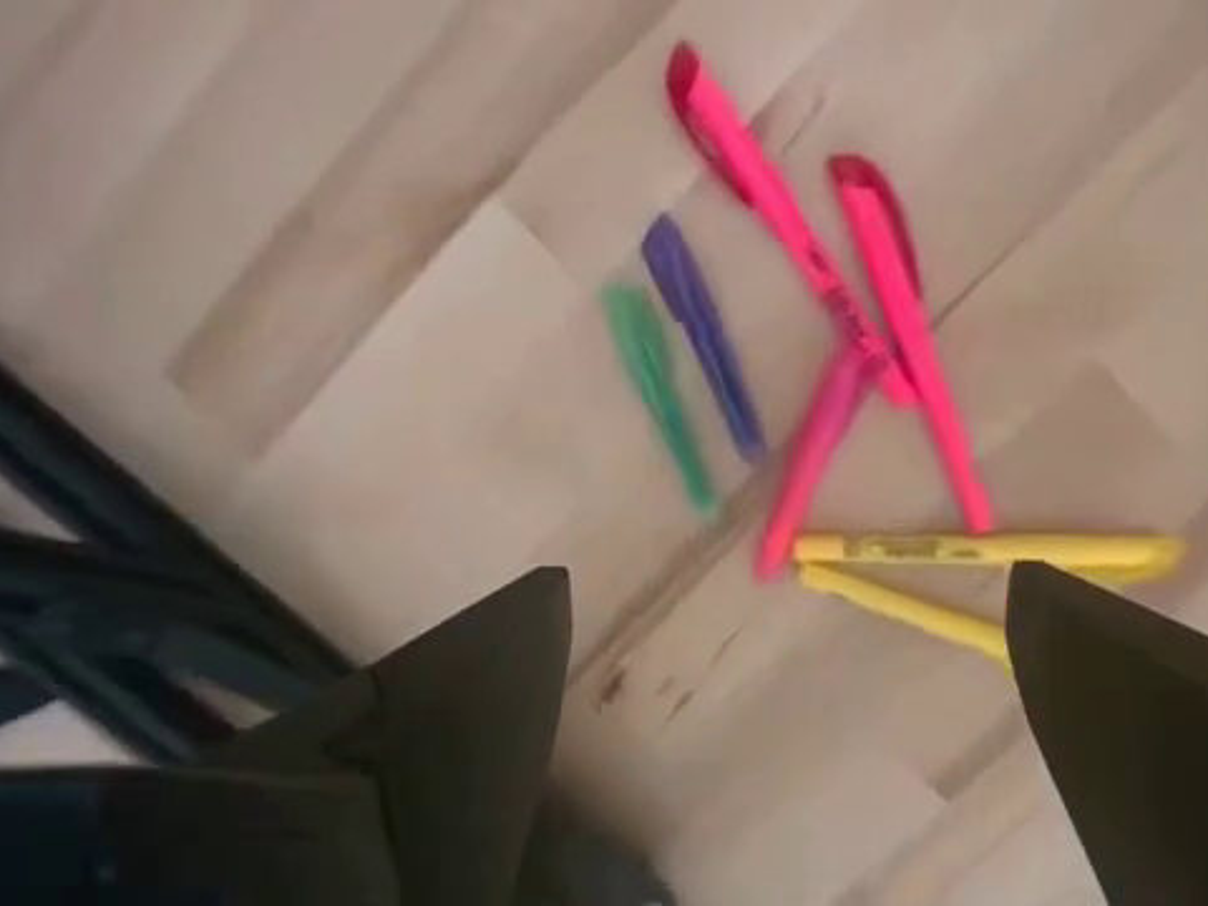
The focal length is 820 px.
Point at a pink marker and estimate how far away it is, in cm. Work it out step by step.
Pixel: (869, 202)
Edge pixels: (852, 156), (989, 529)
Span in the image = √((989 - 852)² + (529 - 156)²) = 397 px
Physical span ≈ 13.7 cm
Distance = focal length · physical span / span in the image = 820 · 13.7 / 397 = 28.3 cm
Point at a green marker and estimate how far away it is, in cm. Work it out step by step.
Pixel: (635, 323)
Edge pixels: (622, 285), (697, 509)
Span in the image = √((697 - 622)² + (509 - 285)²) = 236 px
Physical span ≈ 8.2 cm
Distance = focal length · physical span / span in the image = 820 · 8.2 / 236 = 28.5 cm
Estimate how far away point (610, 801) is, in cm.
31.6
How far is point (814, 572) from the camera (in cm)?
29.1
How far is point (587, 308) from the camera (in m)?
0.279
